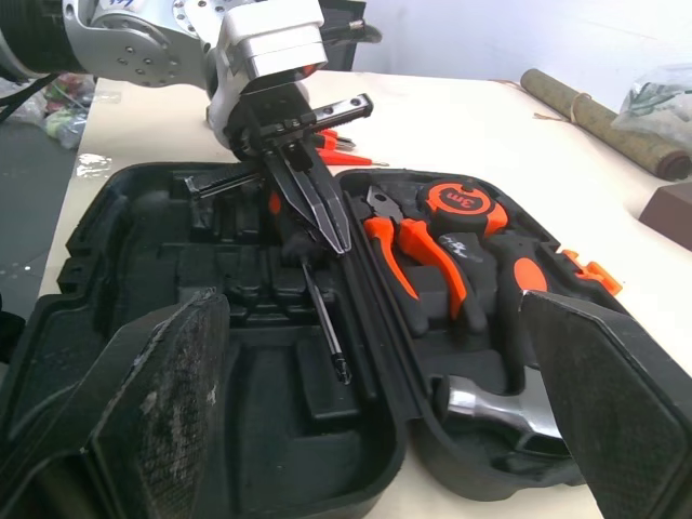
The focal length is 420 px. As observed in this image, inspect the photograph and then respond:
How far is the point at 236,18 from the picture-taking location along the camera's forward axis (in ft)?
0.612

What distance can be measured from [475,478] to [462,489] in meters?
0.012

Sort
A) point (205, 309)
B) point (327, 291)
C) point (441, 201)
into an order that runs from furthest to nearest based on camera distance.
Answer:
point (441, 201) → point (327, 291) → point (205, 309)

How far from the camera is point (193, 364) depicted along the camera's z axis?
74 millimetres

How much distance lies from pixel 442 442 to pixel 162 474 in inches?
5.13

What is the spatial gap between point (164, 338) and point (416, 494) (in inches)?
5.85

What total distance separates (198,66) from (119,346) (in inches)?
10.17

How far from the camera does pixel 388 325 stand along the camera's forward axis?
0.694ft

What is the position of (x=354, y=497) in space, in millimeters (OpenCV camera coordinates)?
(3, 81, 141)

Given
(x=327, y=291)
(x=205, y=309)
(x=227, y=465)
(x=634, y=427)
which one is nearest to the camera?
(x=634, y=427)

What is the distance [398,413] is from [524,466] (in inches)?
2.25

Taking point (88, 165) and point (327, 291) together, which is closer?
point (327, 291)

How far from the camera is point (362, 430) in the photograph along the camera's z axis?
180 mm

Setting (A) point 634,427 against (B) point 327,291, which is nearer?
(A) point 634,427

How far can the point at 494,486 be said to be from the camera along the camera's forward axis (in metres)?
0.160

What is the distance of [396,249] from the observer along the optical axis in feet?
0.933

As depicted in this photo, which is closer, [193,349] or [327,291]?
[193,349]

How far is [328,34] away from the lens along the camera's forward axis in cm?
22.0

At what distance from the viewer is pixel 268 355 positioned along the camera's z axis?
0.202 meters

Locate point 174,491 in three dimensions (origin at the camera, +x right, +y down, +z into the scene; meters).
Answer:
(-0.026, 0.036, 0.064)

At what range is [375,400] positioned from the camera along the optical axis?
0.595 ft

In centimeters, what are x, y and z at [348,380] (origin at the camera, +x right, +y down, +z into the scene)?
(0.2, 5.6, 19.2)

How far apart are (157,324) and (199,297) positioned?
1.6 centimetres
